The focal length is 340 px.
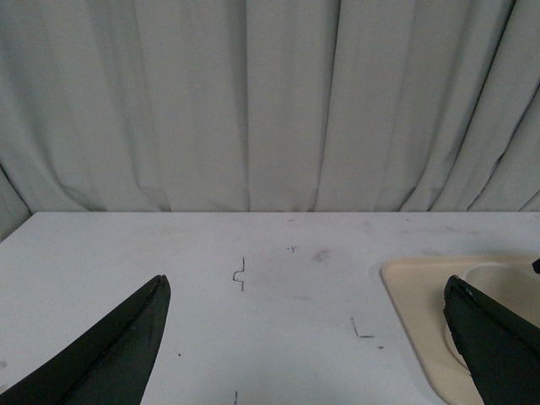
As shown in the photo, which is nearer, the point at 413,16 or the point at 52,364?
the point at 52,364

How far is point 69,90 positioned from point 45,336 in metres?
0.327

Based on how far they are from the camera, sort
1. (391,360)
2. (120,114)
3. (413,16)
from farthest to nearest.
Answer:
1. (120,114)
2. (413,16)
3. (391,360)

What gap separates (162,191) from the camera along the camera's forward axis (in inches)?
23.38

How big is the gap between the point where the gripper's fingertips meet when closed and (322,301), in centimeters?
35.8

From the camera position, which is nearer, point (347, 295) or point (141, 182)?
point (347, 295)

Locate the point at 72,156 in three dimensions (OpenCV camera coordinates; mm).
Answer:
(-326, -84, 552)

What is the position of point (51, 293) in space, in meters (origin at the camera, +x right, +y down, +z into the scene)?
(-0.295, 0.116, 0.452)

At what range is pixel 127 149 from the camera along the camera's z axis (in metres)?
0.533

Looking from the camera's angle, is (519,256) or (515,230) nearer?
(519,256)

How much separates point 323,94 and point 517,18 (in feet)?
0.855

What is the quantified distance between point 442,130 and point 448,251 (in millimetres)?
190

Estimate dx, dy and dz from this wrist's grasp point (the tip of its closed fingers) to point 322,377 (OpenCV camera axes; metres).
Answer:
(0.046, 0.155, 0.246)

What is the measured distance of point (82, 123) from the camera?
502 millimetres

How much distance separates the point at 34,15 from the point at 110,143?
183mm

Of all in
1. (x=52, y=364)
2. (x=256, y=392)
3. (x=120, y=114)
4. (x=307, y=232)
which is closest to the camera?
(x=52, y=364)

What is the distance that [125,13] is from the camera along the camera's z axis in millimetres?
435

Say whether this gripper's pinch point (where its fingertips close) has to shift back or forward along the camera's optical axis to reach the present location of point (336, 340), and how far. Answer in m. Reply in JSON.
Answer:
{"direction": "forward", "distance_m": 0.286}

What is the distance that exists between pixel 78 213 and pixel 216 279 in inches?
13.34

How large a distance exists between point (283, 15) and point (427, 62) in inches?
8.56

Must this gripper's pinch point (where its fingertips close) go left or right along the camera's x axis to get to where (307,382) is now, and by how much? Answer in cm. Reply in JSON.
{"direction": "right", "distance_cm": 3.0}

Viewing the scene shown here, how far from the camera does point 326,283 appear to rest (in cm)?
46.9

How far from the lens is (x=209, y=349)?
0.376 meters

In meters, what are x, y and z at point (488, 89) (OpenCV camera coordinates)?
(0.316, -0.171, 0.480)

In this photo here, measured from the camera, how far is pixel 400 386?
33.8 cm

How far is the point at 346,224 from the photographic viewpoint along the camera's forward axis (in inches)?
23.42

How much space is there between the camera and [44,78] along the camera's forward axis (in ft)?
1.562
